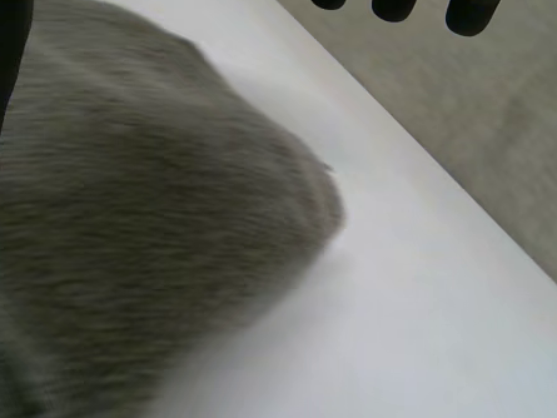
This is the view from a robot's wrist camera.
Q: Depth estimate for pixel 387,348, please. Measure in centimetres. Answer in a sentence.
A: The z-distance from the camera to pixel 387,348 is 28.3 cm.
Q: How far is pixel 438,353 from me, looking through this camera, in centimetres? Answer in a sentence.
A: Pixel 438,353 lies at roughly 31.4 cm from the camera.
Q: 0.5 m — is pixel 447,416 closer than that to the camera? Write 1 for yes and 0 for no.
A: 1
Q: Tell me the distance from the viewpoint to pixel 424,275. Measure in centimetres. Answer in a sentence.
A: The depth of pixel 424,275 is 38.2 cm.
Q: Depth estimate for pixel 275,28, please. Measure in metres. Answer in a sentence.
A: The camera is separated from pixel 275,28 by 0.661 m.
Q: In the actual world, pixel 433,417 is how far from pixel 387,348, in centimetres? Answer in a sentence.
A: A straight line from pixel 433,417 to pixel 387,348 would be 4.0 cm long.
